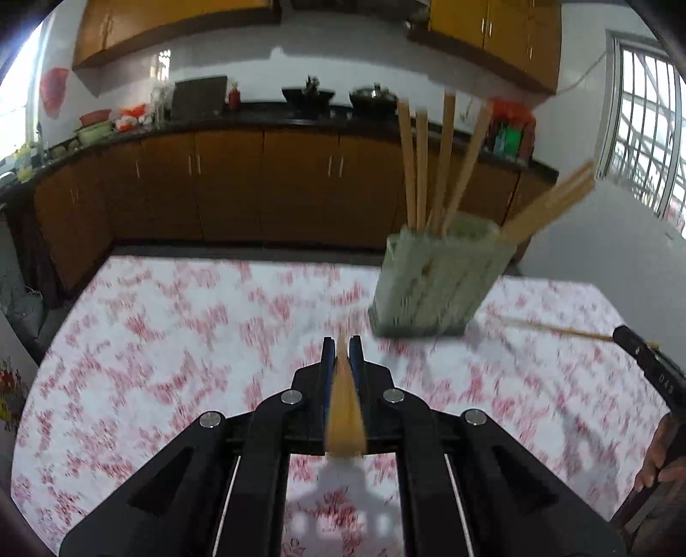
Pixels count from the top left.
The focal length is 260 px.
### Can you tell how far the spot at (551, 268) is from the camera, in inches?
58 inches

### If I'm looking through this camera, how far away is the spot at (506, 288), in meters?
0.45 meters

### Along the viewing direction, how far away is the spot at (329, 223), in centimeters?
150 centimeters

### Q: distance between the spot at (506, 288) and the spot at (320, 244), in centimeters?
124 centimeters

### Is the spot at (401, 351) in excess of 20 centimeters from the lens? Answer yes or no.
Yes

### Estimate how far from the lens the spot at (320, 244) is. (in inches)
62 inches

